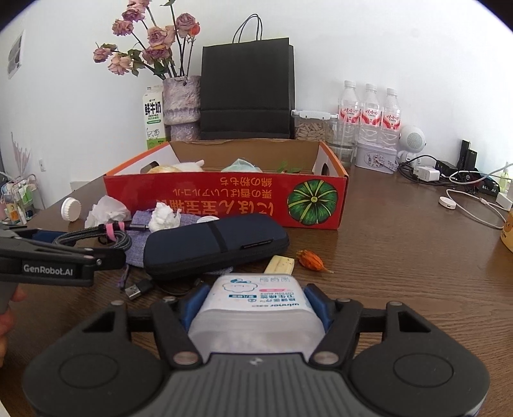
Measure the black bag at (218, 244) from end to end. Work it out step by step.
Real span ≈ 13.8 cm
Endpoints: (143, 259), (286, 231)
Apparent span = sqrt((286 - 143)^2 + (259 - 231)^2) = 146 px
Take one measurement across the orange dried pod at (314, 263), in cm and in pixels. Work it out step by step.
Real span ≈ 3.3 cm
Endpoints: (298, 251), (324, 271)
Apparent span = sqrt((324 - 298)^2 + (271 - 251)^2) = 33 px
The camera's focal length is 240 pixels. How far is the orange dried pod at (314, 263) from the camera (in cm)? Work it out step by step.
Distance = focal length * real span / apparent span = 240 * 3.3 / 33 = 24.0 cm
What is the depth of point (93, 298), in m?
0.187
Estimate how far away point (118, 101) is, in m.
0.749
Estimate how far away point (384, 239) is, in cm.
27.2
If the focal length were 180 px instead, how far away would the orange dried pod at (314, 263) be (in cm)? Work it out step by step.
Distance = focal length * real span / apparent span = 180 * 3.3 / 33 = 18.0 cm
